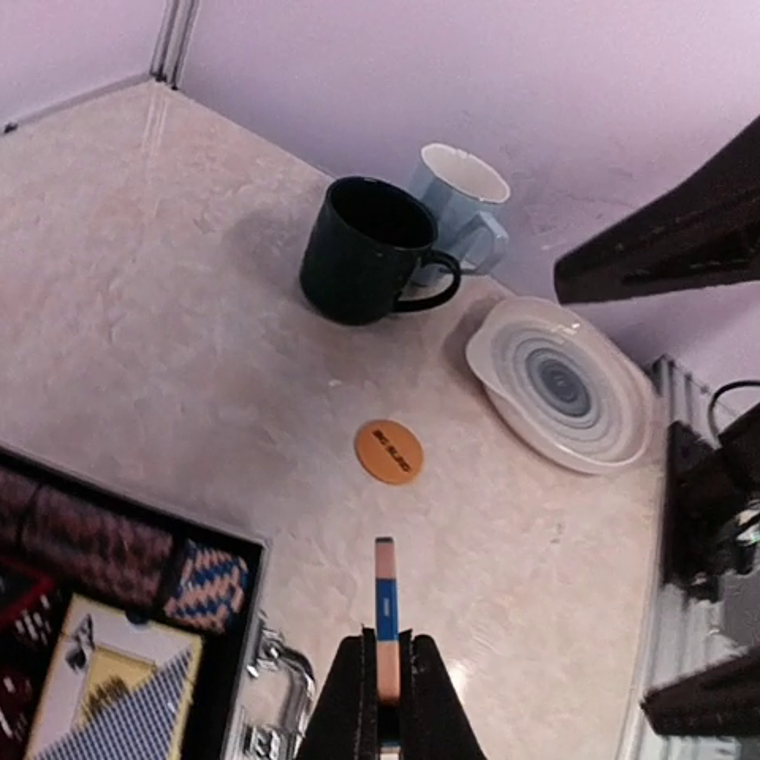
is the small orange disc too wide for a gripper opening of 2 cm? Write 1 for yes and 0 for no.
1
To get to the pale-blue mug, does the small orange disc need to travel up or down in the frame?
up
